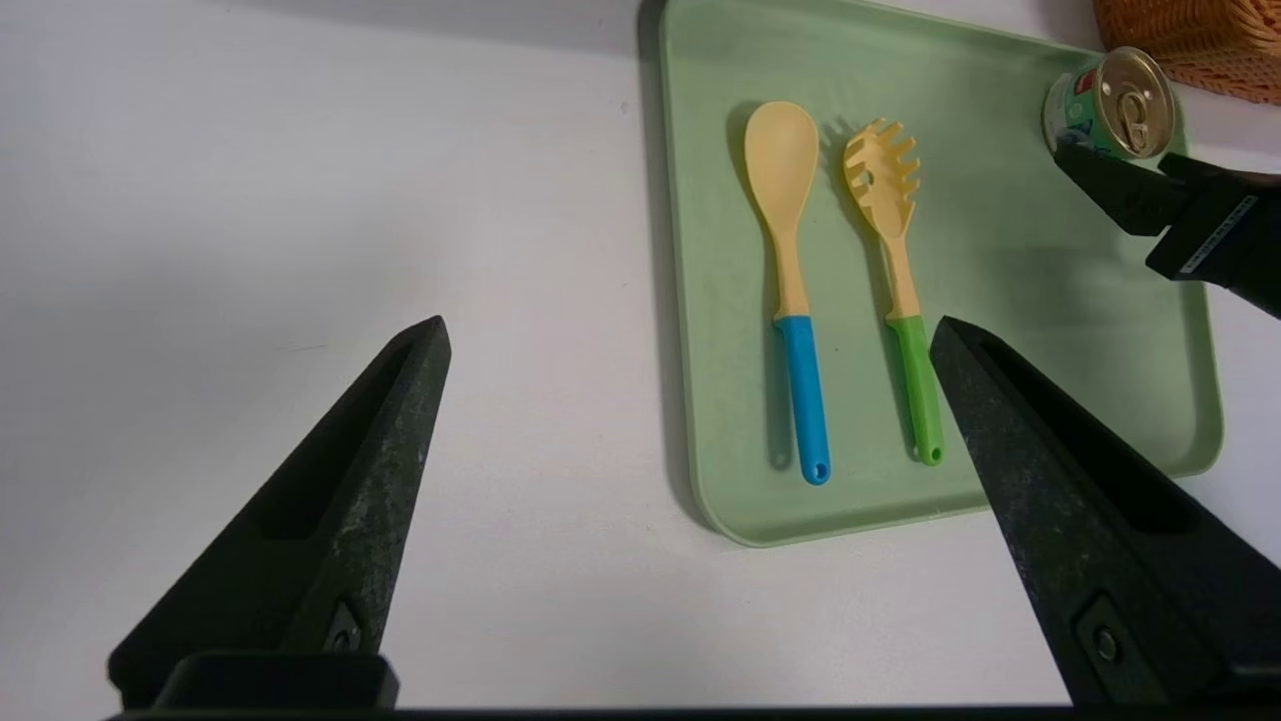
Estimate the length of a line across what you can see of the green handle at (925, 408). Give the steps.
True size ~ 7.7 cm
Endpoints: (904, 318), (938, 463)
Size in the image = sqrt((938 - 904)**2 + (463 - 318)**2) = 149 px
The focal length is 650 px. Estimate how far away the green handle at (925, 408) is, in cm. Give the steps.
Depth = focal length * true size / size in the image = 650 * 7.7 / 149 = 33.6 cm
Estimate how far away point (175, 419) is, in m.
0.223
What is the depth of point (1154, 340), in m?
0.406
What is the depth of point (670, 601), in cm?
27.9
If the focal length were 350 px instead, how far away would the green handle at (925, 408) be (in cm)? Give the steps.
Depth = focal length * true size / size in the image = 350 * 7.7 / 149 = 18.1 cm
